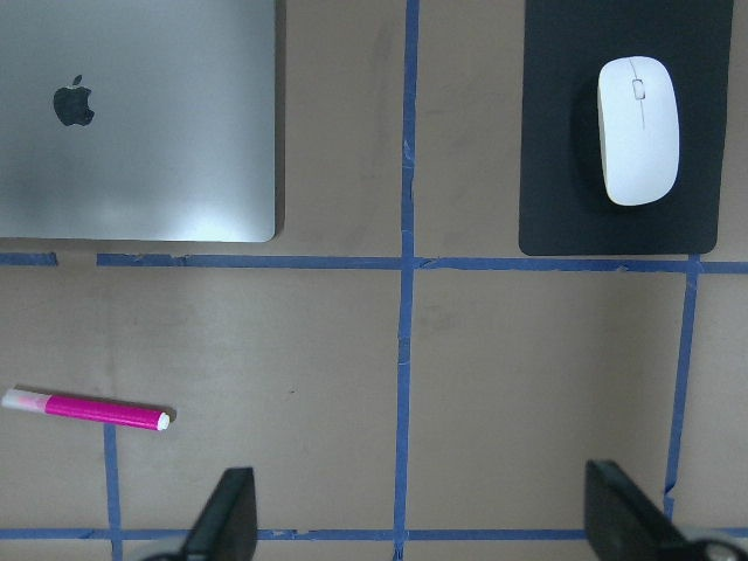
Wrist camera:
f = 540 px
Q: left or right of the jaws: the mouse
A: right
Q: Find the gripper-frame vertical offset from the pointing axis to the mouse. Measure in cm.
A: up by 15.9 cm
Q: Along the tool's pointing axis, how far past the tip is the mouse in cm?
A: 26.6 cm
